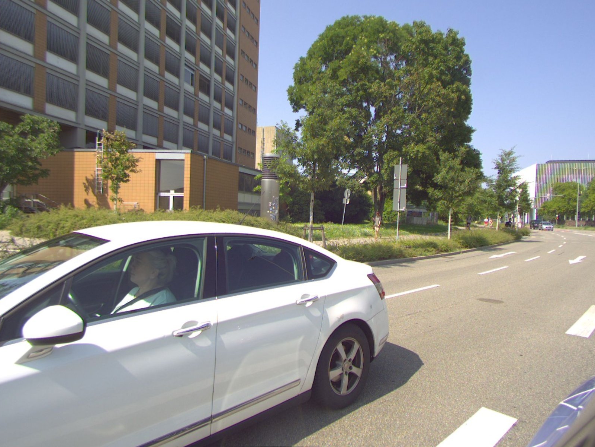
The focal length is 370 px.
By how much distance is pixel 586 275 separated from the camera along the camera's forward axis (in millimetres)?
11070

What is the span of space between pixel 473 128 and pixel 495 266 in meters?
20.2

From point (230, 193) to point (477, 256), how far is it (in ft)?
57.3

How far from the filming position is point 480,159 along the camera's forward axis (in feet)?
106

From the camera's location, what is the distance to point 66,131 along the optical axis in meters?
28.4

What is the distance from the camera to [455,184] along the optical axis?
64.5 feet

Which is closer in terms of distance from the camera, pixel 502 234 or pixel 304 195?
pixel 502 234

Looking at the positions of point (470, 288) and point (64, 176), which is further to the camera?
point (64, 176)

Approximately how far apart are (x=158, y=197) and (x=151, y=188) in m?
0.71

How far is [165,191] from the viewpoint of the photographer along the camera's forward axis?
24539mm

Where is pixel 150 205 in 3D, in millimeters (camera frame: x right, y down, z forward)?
(-9567, -1122, 23506)

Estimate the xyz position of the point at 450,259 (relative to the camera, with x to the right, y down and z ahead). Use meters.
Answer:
(6.12, 1.37, 15.26)

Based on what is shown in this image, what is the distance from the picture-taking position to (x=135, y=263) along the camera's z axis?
3.28 meters

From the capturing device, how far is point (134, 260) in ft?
10.6

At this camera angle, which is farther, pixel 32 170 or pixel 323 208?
pixel 323 208

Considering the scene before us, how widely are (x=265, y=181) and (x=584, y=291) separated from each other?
13149mm

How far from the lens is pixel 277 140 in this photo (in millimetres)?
11595

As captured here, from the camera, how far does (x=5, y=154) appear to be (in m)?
19.2

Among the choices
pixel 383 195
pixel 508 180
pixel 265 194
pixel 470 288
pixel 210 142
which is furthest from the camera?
pixel 210 142

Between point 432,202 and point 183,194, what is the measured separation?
25853 mm

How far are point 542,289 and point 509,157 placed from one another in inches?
935

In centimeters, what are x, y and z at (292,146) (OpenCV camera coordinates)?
(-17, -221, 1101)

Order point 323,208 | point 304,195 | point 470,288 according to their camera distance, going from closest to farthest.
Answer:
point 470,288 < point 304,195 < point 323,208
